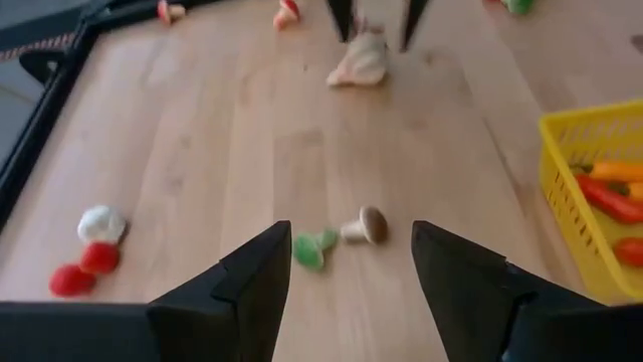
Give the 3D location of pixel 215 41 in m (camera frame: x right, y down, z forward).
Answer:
(-0.144, -0.189, 0.429)

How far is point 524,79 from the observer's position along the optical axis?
288mm

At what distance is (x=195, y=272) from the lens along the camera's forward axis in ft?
0.868

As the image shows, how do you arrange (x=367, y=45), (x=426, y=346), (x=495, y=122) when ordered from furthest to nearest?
(x=367, y=45), (x=495, y=122), (x=426, y=346)

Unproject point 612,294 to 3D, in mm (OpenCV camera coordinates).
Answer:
(148, 56, 166)

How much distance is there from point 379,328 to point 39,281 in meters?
0.308

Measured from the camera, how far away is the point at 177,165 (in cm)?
33.0

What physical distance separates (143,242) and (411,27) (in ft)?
0.925

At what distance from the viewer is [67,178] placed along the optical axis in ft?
1.171

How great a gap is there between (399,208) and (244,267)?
7.76 inches

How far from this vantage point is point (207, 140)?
338 mm

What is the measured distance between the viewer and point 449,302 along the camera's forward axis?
0.084 meters

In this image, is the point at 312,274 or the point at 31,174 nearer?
the point at 312,274

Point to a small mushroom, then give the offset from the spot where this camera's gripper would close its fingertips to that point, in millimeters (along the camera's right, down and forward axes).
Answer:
[367, 225], offset (20, 10, 118)

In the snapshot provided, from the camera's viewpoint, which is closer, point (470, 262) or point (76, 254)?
point (470, 262)

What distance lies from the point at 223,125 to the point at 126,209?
0.415 feet

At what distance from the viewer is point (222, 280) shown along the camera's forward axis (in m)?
0.066

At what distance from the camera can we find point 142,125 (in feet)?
1.229
